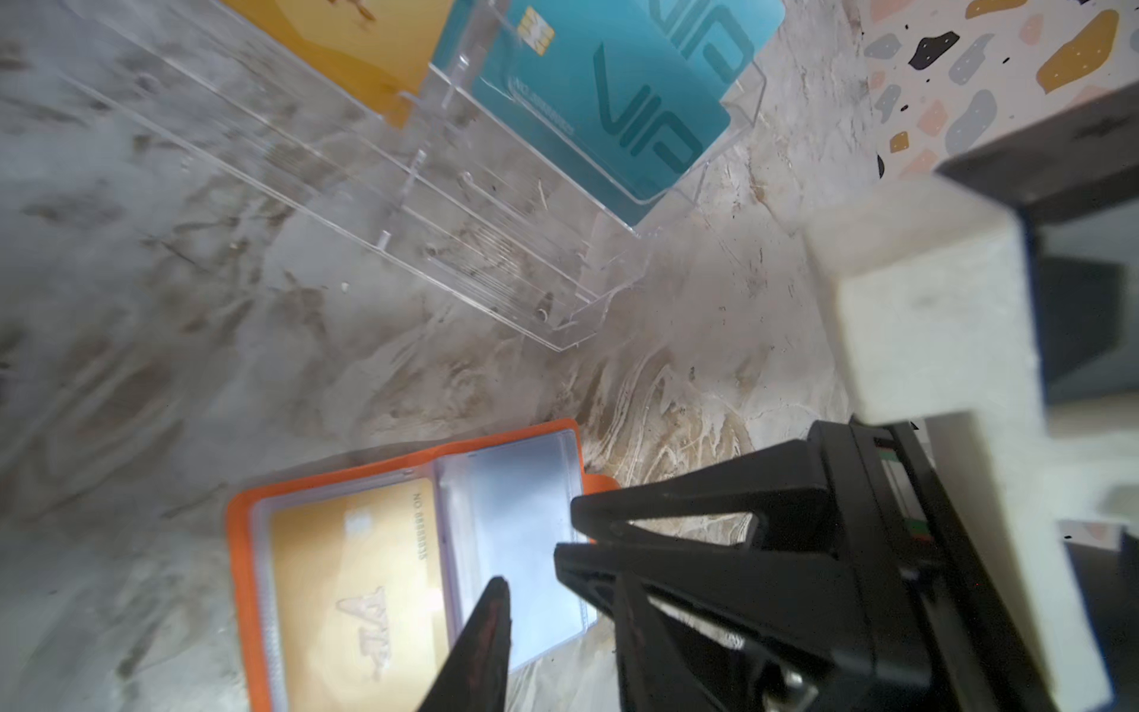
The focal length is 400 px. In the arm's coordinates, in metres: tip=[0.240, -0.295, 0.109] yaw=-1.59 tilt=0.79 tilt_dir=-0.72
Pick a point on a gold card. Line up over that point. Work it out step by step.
Gold card: at (358, 572)
Going straight down, the gripper lands at: (442, 527)
Error right in the image ≈ -0.031 m
Error up in the image ≈ -0.012 m
Image right, in the arm's axes = (cos(yaw), sin(yaw)) = (cos(-1.59), sin(-1.59)) = (-0.019, -1.000)
Image up, in the arm's axes = (-sin(yaw), cos(yaw)) = (1.000, -0.019)
Move = error right · image right + error up · image up = -0.031 · (-0.019, -1.000) + (-0.012) · (1.000, -0.019) = (-0.011, 0.031) m
Target = tip + move = (0.240, -0.295) + (-0.011, 0.031) = (0.229, -0.264) m
Length of the move = √((-0.011)² + 0.031²) = 0.033 m
Lined up to begin with (within 0.02 m)? 0.033 ≥ 0.02, so no
